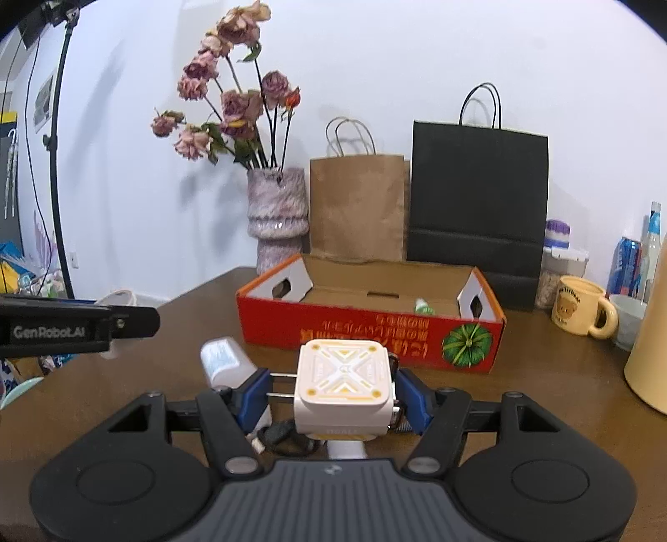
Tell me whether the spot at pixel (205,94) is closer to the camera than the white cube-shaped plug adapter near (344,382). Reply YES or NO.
NO
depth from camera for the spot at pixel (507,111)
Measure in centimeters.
48 cm
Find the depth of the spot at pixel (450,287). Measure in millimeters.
533 mm
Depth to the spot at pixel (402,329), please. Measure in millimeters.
341 mm
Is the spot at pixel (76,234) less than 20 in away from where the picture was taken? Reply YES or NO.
NO
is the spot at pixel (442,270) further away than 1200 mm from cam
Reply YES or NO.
NO
